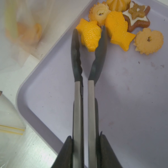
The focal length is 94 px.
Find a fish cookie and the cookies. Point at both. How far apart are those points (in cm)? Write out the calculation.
Fish cookie: at (90, 38), depth ≈ 14.0 cm
Cookies: at (121, 21), depth ≈ 14.6 cm
Difference across the image ≈ 5.5 cm
Depth difference = 14.6 - 14.0 = 0.6 cm
Straight-line distance = √(difference across the image² + depth difference²) = √(5.5² + 0.6²) = 5.5 cm
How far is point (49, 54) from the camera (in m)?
0.162
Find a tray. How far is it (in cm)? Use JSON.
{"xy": [142, 116], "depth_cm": 13.7}
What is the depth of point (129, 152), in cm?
13.0
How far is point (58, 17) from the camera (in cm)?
18.4
